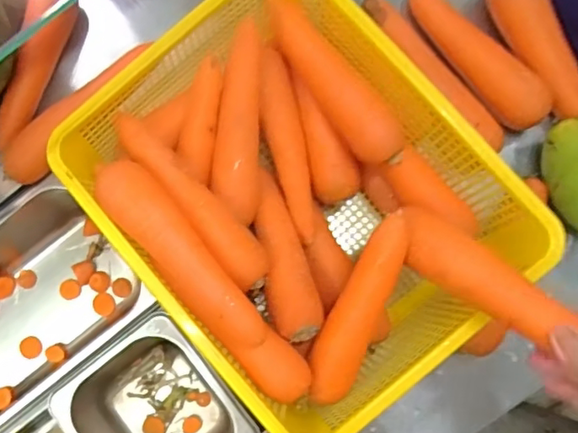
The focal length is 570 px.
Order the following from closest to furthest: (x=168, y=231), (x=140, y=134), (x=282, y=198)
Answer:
(x=168, y=231), (x=140, y=134), (x=282, y=198)

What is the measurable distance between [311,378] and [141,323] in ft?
0.618

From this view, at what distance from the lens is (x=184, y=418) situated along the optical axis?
63.1cm

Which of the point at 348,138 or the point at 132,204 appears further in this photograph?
the point at 348,138

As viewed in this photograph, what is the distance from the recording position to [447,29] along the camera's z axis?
0.612 meters

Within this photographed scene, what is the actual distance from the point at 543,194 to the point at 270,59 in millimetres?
293

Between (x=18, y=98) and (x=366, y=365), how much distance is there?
0.424 meters

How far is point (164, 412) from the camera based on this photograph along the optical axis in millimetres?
627

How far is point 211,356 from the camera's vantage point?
17.61 inches

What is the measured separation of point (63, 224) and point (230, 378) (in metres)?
0.318

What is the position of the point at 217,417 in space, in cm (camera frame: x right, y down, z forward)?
(-8.3, 23.4, 63.4)

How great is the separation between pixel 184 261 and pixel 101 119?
153mm

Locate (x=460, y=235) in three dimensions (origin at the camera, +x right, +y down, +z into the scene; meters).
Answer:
(0.122, 0.016, 0.442)

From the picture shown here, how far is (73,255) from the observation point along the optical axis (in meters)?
0.653

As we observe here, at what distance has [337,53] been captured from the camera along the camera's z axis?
51.6 cm

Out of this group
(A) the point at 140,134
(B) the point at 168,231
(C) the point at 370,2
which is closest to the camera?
(B) the point at 168,231

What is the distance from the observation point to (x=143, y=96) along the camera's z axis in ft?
1.951

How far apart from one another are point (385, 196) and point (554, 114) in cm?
18.4

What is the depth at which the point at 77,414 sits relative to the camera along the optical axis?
59.9 centimetres

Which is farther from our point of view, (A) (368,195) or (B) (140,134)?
(A) (368,195)

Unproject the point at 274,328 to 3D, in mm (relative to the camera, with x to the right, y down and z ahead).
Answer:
(-13, 93, 462)

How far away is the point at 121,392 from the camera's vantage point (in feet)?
2.072
